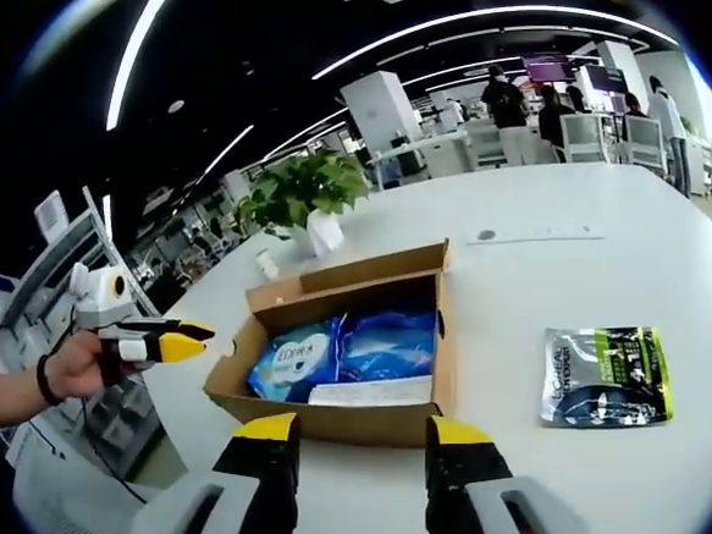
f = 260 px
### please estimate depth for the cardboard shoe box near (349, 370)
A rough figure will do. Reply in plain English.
It's roughly 24 cm from the lens.

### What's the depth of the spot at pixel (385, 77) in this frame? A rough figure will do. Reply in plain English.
Depth: 427 cm.

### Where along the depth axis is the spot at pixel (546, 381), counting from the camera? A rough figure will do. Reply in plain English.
That's 18 cm.

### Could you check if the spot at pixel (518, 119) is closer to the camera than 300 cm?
yes

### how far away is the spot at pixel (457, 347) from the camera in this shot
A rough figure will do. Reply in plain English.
27 cm from the camera.

